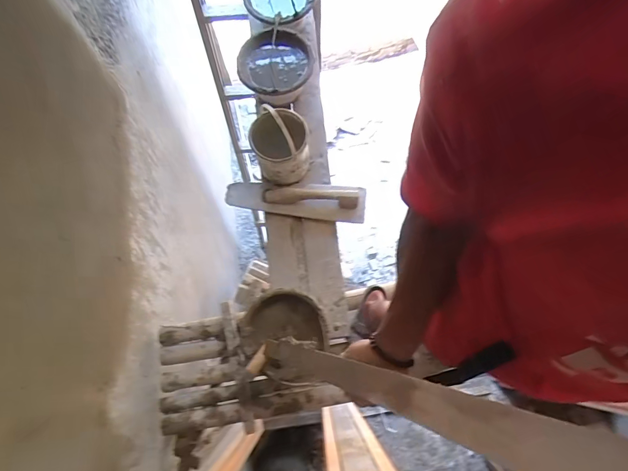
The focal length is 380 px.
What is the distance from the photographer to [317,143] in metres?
1.473

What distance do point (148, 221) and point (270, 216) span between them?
54.0 cm

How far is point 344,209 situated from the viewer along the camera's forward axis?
1.269m

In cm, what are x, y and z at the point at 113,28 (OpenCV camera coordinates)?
(-80.6, -83.0, 151.9)

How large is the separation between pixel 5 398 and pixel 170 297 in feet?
2.974

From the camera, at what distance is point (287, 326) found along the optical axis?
114.0 cm

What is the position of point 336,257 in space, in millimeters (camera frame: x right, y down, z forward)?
(78, 77, 1296)

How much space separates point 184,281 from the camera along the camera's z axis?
6.167 feet

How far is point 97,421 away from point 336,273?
783 millimetres

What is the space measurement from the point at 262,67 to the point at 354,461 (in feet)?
4.641

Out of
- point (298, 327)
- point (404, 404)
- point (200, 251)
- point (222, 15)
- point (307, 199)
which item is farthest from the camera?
point (200, 251)

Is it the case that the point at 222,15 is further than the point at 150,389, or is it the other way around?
the point at 222,15

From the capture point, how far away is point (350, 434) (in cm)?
175.1

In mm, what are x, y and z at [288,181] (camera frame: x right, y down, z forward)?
(-88, -187, 1301)

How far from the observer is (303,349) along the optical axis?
27.74 inches

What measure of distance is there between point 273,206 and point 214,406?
2.345 feet

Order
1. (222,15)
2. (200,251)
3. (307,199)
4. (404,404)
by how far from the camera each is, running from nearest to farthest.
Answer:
(404,404)
(307,199)
(222,15)
(200,251)

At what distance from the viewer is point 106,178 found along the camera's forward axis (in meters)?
1.271

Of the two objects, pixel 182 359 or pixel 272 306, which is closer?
pixel 272 306

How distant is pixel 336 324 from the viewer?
49.03 inches

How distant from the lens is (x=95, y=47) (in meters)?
1.337

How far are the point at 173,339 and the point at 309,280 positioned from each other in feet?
1.713

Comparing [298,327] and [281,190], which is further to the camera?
[281,190]
